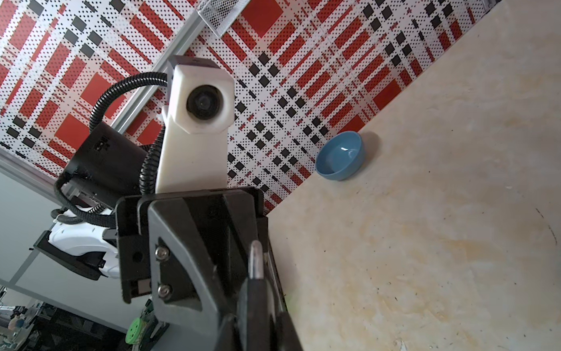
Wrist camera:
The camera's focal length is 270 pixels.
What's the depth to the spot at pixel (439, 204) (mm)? The spot at pixel (439, 204) sits about 451 mm away.
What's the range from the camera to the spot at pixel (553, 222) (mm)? Close to 349 mm.
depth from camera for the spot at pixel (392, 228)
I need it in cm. 47.8 cm or so.
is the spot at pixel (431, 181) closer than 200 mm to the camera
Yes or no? No.
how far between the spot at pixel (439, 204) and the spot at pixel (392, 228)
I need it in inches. Approximately 3.0 in.
